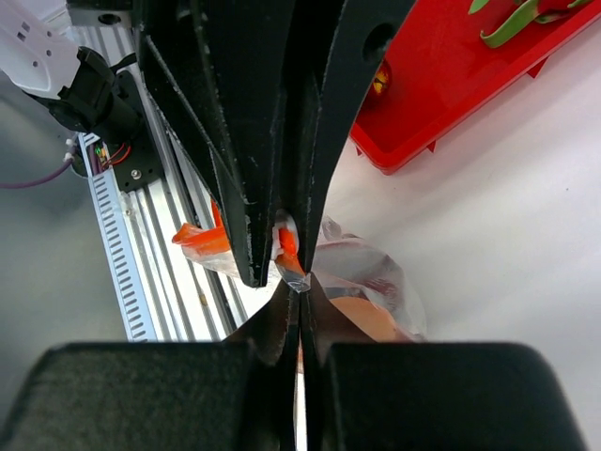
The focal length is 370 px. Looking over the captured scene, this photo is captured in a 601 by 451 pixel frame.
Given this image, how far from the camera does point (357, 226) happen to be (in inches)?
17.15

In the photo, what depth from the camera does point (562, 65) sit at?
1.386ft

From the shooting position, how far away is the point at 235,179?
92 millimetres

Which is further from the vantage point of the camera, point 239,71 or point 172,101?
point 172,101

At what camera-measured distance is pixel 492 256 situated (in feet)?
1.291

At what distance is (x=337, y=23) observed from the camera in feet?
0.244

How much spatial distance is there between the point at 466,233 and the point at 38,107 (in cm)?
68.9

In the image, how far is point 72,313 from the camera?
50.0 centimetres

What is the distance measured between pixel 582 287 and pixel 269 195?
1.320 ft

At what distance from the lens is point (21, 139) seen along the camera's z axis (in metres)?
0.600

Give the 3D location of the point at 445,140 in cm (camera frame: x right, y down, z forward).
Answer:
(16.7, -10.5, 43.4)

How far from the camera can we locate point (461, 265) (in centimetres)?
39.9

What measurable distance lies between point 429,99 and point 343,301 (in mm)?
360

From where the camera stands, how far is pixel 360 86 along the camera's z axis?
0.089m

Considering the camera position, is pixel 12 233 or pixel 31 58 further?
pixel 12 233

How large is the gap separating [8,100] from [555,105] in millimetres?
829

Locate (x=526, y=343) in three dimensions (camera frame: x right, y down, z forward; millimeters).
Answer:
(225, 115, 368)

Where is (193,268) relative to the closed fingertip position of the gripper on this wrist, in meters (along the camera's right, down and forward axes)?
(-0.140, 0.030, 0.324)

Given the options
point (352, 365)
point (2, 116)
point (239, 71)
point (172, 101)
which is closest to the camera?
point (352, 365)

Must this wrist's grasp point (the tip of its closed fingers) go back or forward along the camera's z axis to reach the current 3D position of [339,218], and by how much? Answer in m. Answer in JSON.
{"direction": "forward", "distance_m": 0.294}

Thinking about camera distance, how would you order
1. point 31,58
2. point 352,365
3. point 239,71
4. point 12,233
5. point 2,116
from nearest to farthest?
1. point 352,365
2. point 239,71
3. point 31,58
4. point 12,233
5. point 2,116

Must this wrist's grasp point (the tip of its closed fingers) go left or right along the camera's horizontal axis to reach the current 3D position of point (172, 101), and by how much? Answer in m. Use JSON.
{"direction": "left", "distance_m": 0.040}

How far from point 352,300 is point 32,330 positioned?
0.537 m

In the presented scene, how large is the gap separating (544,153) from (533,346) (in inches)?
8.22

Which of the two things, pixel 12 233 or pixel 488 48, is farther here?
pixel 12 233

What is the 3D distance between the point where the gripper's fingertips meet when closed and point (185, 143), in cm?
6.7

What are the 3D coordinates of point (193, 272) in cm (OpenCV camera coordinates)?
(-14.2, 5.6, 47.2)
